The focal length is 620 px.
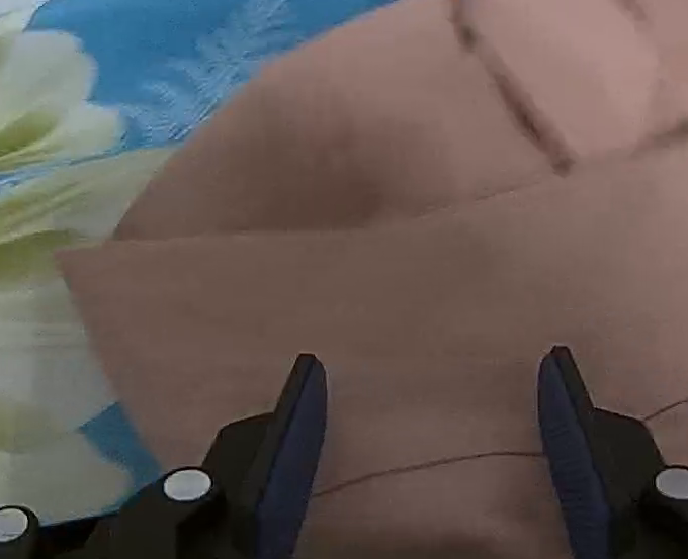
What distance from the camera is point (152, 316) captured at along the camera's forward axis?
15.6cm

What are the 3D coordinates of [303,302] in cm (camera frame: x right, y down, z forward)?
(-1.0, 0.6, 15.3)

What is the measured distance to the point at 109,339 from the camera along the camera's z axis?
155 mm

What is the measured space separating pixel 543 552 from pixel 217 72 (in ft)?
0.816

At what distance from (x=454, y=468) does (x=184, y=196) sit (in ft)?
0.370

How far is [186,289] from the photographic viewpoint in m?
0.159

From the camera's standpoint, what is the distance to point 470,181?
18.3cm

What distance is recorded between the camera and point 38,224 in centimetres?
22.7

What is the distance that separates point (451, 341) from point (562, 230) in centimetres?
4.1

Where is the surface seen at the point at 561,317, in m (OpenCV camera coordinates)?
(0.051, 0.010, 0.140)

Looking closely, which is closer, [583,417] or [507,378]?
[583,417]

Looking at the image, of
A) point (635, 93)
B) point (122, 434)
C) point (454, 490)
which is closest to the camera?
point (454, 490)

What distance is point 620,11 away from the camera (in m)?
0.210

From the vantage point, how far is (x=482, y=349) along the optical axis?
0.140 m

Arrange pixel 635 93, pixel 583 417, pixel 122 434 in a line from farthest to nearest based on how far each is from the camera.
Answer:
pixel 635 93, pixel 122 434, pixel 583 417

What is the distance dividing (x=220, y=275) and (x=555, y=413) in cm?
9.3

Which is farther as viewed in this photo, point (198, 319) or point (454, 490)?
point (198, 319)

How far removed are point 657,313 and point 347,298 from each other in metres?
0.075

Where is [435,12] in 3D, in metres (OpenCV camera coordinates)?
(0.033, -0.100, 0.217)

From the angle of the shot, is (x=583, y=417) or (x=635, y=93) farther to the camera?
(x=635, y=93)

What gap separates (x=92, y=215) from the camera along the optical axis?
0.743ft

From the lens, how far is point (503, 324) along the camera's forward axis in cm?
14.3

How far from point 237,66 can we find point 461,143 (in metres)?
0.138
